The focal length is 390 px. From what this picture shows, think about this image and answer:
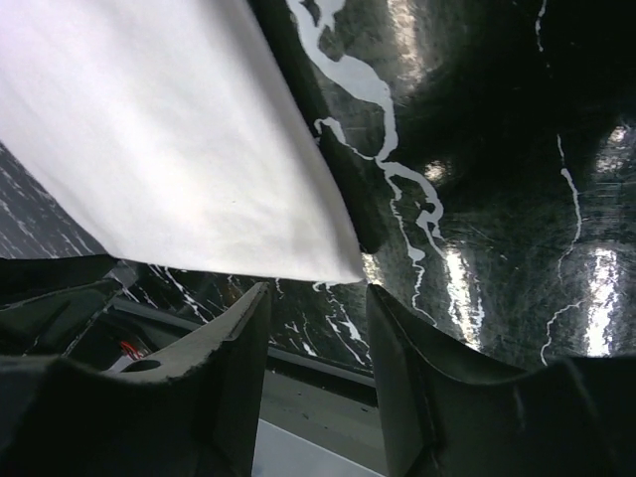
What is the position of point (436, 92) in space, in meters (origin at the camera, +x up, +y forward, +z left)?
(0.043, 0.111, -0.033)

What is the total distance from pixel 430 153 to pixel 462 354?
0.220 feet

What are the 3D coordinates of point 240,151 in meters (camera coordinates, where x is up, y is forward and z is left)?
(0.035, 0.148, 0.031)

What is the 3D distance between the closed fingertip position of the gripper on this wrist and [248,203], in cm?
5.0

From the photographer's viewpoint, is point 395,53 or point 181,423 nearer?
point 181,423

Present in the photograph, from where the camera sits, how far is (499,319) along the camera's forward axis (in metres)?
0.155

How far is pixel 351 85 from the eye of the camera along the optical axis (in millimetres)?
123

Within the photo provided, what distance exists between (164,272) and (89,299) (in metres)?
0.058

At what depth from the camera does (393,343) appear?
9.8cm

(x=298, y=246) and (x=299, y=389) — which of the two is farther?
(x=299, y=389)

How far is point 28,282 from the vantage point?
1.028ft

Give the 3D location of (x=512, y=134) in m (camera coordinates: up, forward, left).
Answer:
(0.030, 0.107, -0.053)

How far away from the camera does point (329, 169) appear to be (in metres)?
0.150

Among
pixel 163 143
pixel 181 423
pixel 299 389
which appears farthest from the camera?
pixel 299 389

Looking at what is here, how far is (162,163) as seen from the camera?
0.183 metres

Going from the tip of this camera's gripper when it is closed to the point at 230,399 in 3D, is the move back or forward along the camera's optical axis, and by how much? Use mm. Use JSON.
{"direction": "back", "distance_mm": 63}

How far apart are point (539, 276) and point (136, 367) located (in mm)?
125

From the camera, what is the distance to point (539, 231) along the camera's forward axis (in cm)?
12.2

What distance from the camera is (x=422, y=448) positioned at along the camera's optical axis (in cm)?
7.1

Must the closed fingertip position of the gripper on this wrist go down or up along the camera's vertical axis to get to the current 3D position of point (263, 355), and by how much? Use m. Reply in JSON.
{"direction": "down", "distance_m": 0.018}

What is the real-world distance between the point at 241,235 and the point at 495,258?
0.111 m

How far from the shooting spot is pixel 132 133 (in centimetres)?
17.9

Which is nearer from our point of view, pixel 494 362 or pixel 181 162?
pixel 494 362

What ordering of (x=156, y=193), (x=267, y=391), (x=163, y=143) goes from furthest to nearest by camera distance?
1. (x=267, y=391)
2. (x=156, y=193)
3. (x=163, y=143)

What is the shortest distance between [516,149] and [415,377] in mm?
72

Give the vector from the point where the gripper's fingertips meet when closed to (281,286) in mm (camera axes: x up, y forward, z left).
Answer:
(-6, 77, 22)

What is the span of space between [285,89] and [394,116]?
3.8 centimetres
